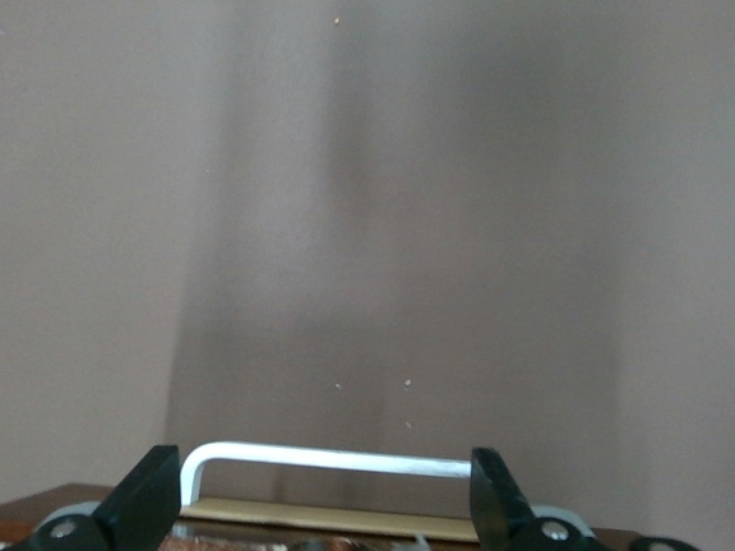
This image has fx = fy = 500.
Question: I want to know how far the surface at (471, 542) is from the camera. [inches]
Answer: Approximately 8.6 in.

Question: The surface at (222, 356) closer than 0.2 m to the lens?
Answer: No

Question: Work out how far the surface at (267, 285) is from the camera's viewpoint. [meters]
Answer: 0.404 m.

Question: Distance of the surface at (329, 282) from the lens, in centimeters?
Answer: Roughly 40.5 cm.

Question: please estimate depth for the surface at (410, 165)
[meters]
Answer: 0.419 m.

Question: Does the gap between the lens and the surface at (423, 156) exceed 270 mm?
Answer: Yes

